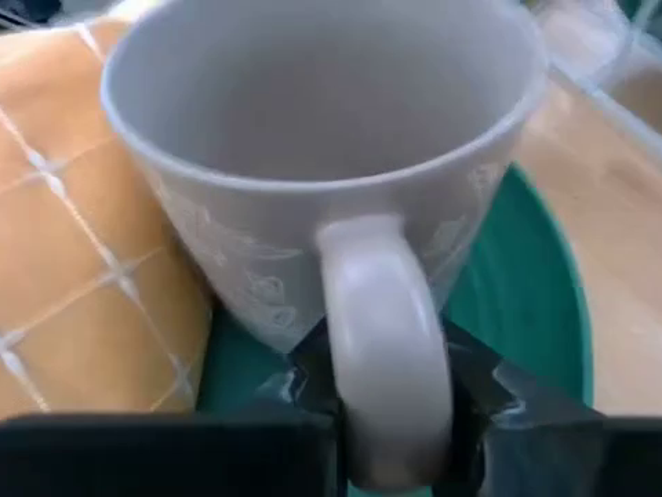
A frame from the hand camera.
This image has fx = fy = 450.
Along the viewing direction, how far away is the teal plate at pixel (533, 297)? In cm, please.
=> Roughly 17cm.
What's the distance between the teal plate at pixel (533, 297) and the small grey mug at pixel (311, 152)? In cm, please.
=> Roughly 10cm.
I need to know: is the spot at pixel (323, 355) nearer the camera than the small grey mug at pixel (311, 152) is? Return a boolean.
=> True
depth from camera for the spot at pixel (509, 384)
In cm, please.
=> Roughly 6cm.
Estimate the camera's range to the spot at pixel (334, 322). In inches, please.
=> Roughly 3in.
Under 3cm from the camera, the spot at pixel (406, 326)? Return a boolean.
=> False
